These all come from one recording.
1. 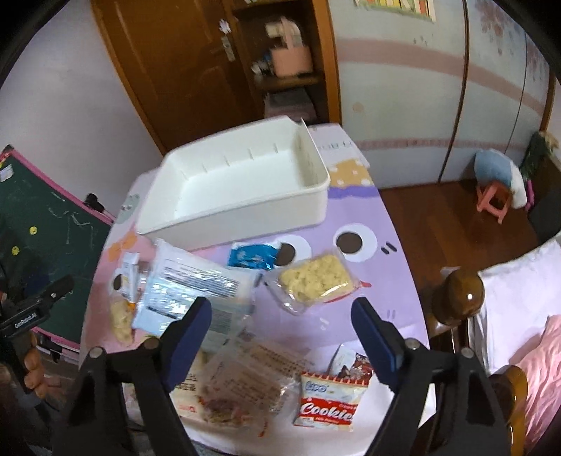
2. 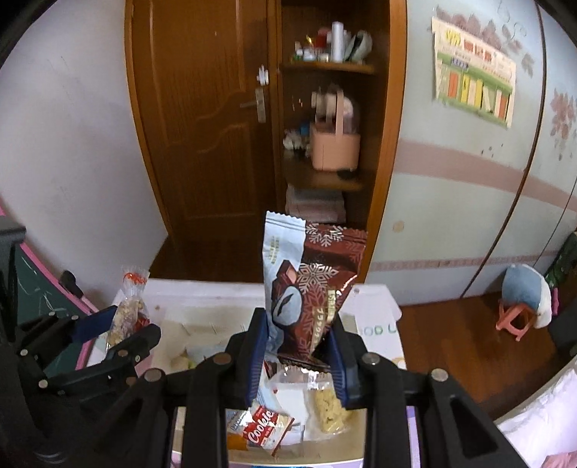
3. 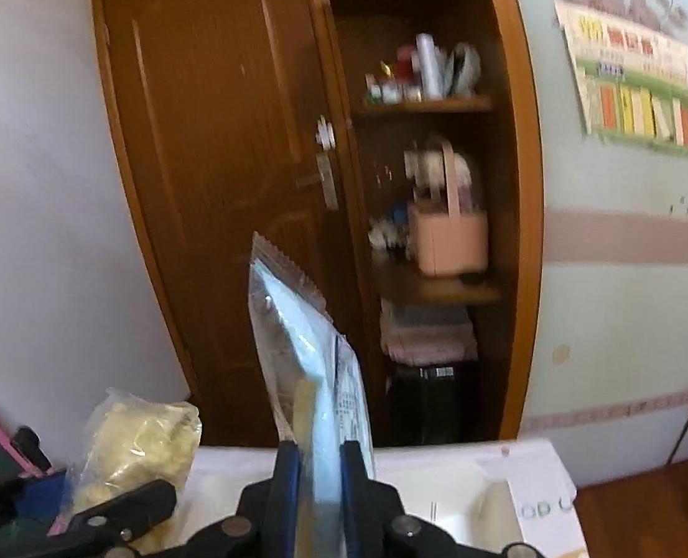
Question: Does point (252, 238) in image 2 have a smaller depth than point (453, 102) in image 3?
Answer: no

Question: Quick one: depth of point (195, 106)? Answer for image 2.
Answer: 44 in

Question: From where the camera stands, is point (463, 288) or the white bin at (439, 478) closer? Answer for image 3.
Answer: the white bin at (439, 478)

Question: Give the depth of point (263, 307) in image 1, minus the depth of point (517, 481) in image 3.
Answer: -4 in

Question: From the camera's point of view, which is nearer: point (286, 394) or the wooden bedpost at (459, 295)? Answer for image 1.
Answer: point (286, 394)

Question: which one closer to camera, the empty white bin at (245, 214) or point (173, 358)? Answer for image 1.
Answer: point (173, 358)

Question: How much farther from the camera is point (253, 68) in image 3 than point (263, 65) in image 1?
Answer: 10 in

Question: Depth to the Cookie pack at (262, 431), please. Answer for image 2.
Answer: 9 in

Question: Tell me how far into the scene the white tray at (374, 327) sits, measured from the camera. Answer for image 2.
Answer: 16 in

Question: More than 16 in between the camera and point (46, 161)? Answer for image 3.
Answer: yes

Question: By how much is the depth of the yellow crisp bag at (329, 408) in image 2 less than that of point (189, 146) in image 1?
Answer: 6 in

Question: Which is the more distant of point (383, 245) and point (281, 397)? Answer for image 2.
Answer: point (383, 245)

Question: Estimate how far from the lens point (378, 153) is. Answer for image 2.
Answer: 26 in

